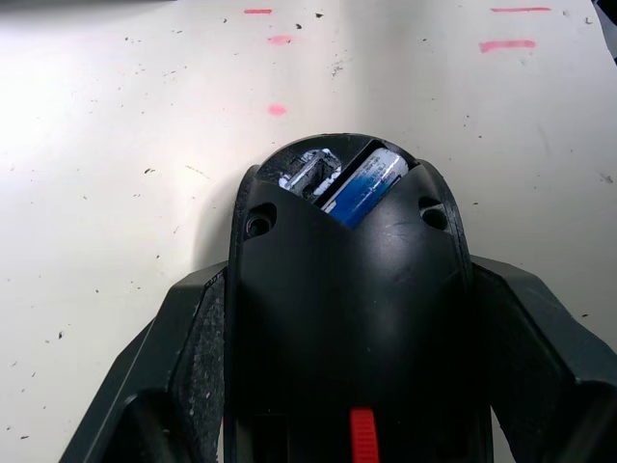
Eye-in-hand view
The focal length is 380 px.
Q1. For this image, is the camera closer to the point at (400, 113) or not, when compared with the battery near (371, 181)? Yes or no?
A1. no

